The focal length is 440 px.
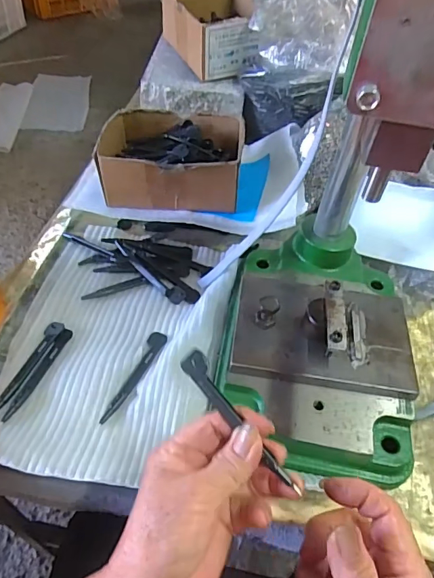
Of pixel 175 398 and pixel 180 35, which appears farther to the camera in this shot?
pixel 180 35

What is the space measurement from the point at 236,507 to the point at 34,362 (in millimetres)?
218

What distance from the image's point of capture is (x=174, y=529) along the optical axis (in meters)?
0.233

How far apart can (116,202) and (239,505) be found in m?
0.363

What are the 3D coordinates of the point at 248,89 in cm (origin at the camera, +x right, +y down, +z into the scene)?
(4.1, -25.9, 57.5)

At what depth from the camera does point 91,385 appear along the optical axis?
15.02 inches

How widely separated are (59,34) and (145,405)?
204.9 cm

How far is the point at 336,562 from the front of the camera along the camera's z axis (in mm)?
237

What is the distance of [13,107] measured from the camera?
1494 mm

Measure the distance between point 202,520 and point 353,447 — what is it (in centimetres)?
14.2

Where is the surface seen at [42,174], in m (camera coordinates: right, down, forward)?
(-0.552, -0.363, 1.404)

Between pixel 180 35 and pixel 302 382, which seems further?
pixel 180 35

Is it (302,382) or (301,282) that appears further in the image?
(301,282)

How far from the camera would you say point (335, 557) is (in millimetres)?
238

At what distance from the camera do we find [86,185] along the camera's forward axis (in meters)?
0.548

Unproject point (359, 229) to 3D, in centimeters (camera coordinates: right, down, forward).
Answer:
(16.0, -6.6, 49.7)

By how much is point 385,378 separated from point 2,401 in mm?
311

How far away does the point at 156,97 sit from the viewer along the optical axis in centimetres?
59.0

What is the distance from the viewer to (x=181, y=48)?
0.613 meters

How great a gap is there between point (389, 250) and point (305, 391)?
0.701 ft

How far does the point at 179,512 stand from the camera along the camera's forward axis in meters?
0.237

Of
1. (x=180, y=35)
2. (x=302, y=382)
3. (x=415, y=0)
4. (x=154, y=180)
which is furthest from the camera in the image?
(x=180, y=35)

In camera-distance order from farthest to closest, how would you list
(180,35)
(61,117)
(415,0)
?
(61,117), (180,35), (415,0)
